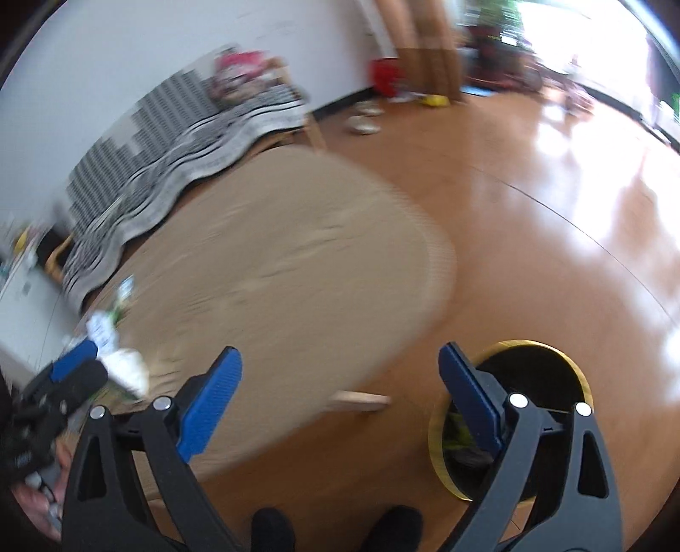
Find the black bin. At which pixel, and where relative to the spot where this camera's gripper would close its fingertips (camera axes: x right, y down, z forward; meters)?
(539,352), offset (0.294, 0.074, 0.163)

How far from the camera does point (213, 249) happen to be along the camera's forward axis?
0.341 meters

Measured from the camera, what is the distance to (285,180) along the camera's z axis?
1.262ft

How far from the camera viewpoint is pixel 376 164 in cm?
114.3

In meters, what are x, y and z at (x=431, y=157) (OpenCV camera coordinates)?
(0.411, -0.557, 1.055)

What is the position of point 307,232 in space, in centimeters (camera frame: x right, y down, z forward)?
(-3.8, -5.2, 28.9)

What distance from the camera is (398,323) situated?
19.2cm

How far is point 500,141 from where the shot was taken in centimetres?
98.5

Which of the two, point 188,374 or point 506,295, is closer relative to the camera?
point 188,374

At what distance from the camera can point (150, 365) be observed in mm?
253

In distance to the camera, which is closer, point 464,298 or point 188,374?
point 188,374

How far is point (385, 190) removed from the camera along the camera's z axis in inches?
11.42

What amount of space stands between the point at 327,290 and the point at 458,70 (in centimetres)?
184.6

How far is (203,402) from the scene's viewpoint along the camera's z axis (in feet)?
0.244

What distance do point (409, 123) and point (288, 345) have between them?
1.552 m

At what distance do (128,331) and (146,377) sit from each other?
133 millimetres

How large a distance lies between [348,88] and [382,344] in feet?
7.362

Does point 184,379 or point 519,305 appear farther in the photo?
point 519,305
